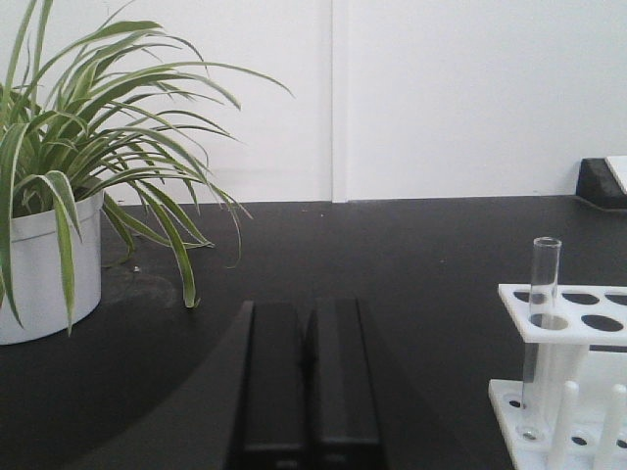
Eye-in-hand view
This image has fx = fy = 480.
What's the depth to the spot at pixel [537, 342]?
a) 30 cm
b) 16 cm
a
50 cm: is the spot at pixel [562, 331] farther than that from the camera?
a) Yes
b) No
b
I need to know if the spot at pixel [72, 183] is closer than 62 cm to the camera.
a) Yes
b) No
a
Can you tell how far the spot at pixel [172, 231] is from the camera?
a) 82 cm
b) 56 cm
b
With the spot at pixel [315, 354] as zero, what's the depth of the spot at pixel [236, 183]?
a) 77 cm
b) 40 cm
a
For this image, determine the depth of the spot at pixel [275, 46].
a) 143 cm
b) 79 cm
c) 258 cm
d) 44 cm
b
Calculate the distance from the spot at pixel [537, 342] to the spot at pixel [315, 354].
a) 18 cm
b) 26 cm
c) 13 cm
b
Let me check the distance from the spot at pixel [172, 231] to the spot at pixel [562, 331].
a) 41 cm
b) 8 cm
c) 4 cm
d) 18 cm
a
